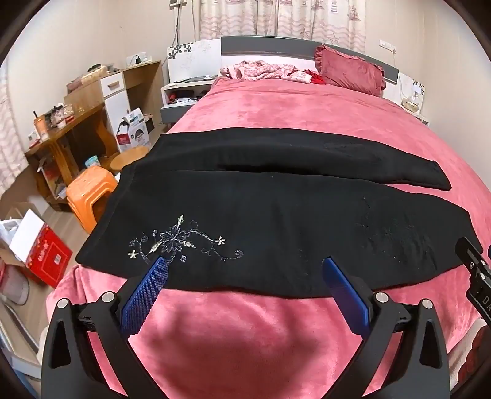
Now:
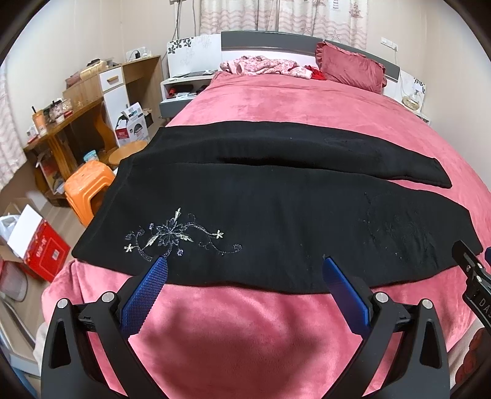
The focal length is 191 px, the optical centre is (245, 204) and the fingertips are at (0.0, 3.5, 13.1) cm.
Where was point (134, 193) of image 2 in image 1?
[136, 200]
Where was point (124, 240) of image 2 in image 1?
[128, 246]
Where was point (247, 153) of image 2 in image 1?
[247, 160]
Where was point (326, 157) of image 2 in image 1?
[324, 163]
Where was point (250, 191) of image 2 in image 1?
[250, 198]
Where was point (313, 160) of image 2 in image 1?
[312, 166]
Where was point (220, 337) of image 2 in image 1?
[221, 340]
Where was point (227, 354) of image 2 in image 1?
[228, 356]
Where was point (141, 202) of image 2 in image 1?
[144, 209]
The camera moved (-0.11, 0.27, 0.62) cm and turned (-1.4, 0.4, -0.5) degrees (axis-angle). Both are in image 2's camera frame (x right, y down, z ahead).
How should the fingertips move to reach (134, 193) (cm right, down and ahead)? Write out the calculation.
Same point in image 1: (136, 200)
Lens distortion: too large to triangulate
Estimated depth: about 26.6 cm
Right of the camera: about -17.8 cm
Down from the camera: about -1.7 cm
Offset = (right, down, depth) - fingertips = (-17.8, -1.7, 26.6) - (0.0, 3.5, 13.1) = (-17.8, -5.2, 13.5) cm
Between the fingers? no
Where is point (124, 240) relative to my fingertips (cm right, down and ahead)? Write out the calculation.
Same point in image 1: (128, 246)
Lens distortion: too large to triangulate
Estimated depth: about 21.1 cm
Right of the camera: about -16.0 cm
Down from the camera: about 4.8 cm
Offset = (right, down, depth) - fingertips = (-16.0, 4.8, 21.1) - (0.0, 3.5, 13.1) = (-16.0, 1.3, 8.0) cm
Between the fingers? no
